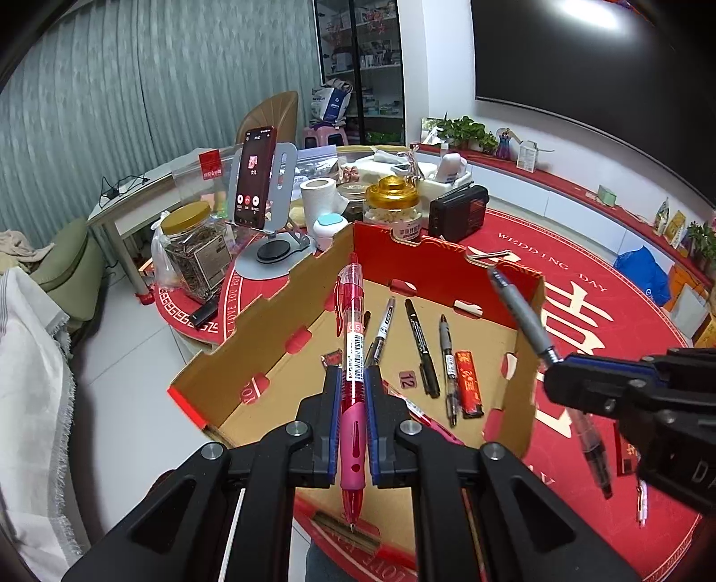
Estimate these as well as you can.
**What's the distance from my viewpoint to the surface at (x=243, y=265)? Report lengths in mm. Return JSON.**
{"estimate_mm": 452}

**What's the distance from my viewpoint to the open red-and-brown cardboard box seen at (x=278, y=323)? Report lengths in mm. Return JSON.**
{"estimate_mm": 282}

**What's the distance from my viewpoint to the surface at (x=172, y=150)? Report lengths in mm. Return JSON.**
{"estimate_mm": 1479}

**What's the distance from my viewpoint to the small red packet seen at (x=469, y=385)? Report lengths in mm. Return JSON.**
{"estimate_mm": 245}

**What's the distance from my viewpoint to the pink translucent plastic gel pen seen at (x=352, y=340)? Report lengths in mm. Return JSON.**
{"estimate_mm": 130}

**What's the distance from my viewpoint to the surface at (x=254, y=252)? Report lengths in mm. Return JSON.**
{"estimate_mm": 475}

